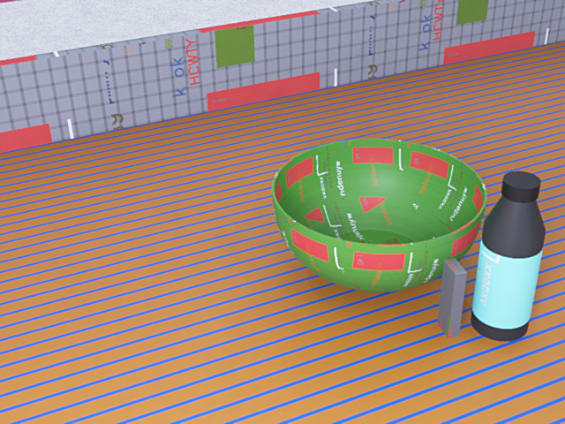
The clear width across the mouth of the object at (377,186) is 19.9 cm.
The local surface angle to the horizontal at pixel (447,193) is 68 degrees.
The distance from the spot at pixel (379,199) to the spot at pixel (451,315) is 19.9 cm.
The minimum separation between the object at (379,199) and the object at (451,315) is 0.6 cm.
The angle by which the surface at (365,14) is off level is 90 degrees.
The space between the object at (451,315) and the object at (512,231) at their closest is 1.8 cm.
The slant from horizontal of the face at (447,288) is 90 degrees.
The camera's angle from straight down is 58 degrees.
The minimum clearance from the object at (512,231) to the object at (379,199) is 1.4 cm.
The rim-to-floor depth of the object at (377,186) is 8.4 cm.
